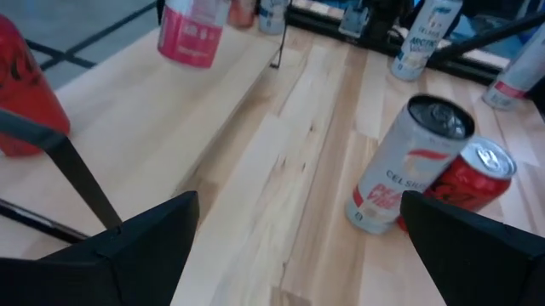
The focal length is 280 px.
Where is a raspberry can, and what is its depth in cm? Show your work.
Position in the image: (193, 18)
Opposite edges: (162, 24), (220, 35)
Span in pixels = √((220 - 162)² + (35 - 24)²) = 59 px
True span ≈ 6.3 cm
Distance = focal length × true span / span in pixels = 280 × 6.3 / 59 = 29.9 cm
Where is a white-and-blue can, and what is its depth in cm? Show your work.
Position in the image: (275, 19)
Opposite edges: (259, 17), (283, 17)
Span in pixels = 283 - 259 = 24 px
True span ≈ 5.2 cm
Distance = focal length × true span / span in pixels = 280 × 5.2 / 24 = 60.7 cm
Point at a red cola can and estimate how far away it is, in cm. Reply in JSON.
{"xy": [29, 100], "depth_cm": 22.8}
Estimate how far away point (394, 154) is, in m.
0.23
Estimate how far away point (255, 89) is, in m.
0.46
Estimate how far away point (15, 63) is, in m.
0.21
